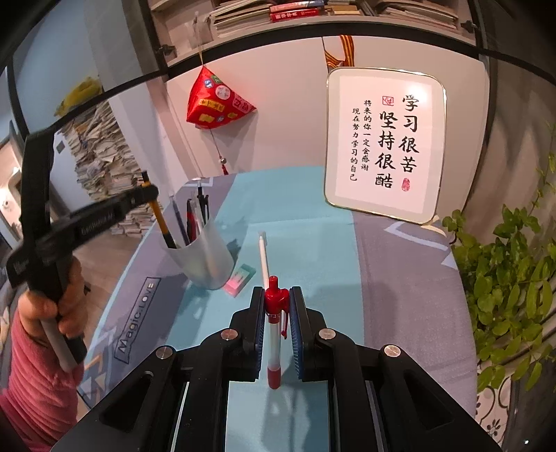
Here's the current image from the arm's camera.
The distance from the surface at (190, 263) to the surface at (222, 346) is 0.199 m.
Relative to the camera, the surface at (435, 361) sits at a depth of 0.158 m.
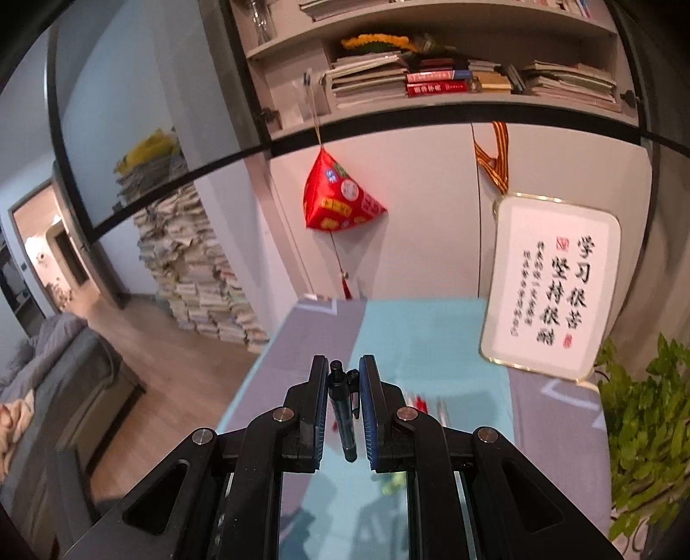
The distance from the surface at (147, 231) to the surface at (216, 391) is 0.903 m.
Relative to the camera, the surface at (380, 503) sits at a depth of 0.237 m.
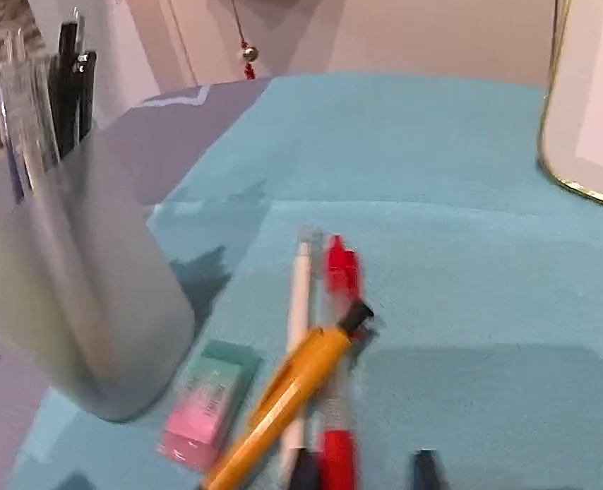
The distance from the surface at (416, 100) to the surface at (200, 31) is 0.460 m.
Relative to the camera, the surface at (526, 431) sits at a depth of 0.116 m.
